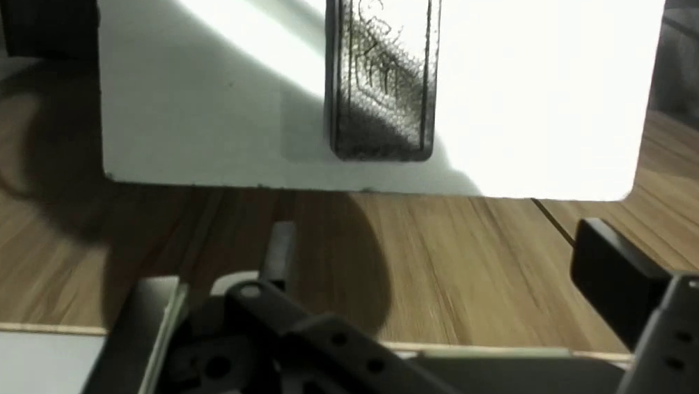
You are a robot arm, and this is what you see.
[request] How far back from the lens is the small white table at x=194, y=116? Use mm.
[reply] About 277 mm.
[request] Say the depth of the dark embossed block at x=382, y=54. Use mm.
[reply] About 258 mm.
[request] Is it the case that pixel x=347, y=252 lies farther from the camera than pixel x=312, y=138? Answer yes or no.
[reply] Yes.
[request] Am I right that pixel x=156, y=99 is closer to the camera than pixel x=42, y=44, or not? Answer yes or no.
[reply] Yes.
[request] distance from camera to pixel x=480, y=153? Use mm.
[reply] About 282 mm.
